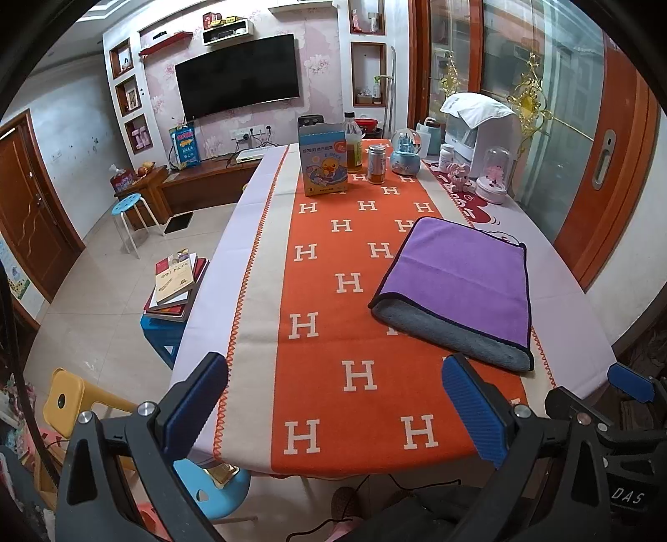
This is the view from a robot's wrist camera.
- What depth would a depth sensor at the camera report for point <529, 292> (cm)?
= 41.7
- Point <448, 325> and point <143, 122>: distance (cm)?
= 294.3
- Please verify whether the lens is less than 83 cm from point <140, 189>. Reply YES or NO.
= NO
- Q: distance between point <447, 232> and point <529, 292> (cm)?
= 23.2
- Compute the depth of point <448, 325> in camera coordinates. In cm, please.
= 36.9
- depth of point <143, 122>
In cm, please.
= 165.5
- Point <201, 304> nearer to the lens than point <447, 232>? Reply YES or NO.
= YES
